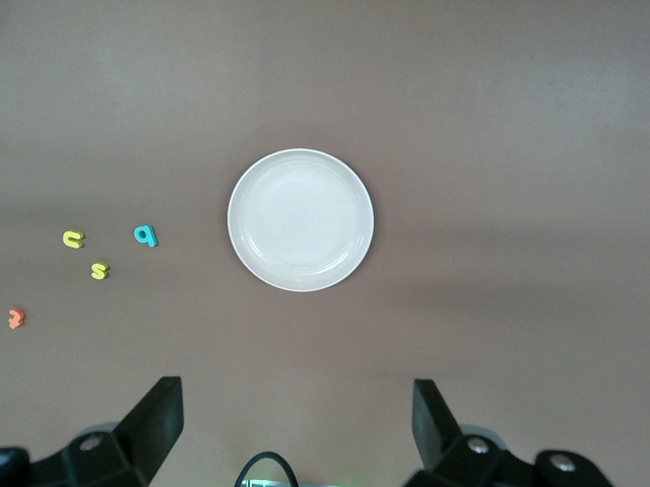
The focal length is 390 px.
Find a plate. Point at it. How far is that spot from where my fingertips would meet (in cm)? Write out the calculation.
Where the fingertips would meet: pixel (301, 388), depth ≈ 16.4 cm
Plate: pixel (301, 220), depth ≈ 55.4 cm
Forward = object depth − fingertip depth = 55.4 − 16.4 = 39.0 cm
Right of the fingertips ≈ -2.6 cm
Down from the fingertips ≈ -9.4 cm
Straight-line distance = √(forward² + right² + down²) = √(39.0² + (-2.6)² + (-9.4)²) = 40.2 cm
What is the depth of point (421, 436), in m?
0.14
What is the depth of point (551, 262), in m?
0.56
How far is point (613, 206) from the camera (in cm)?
54.1
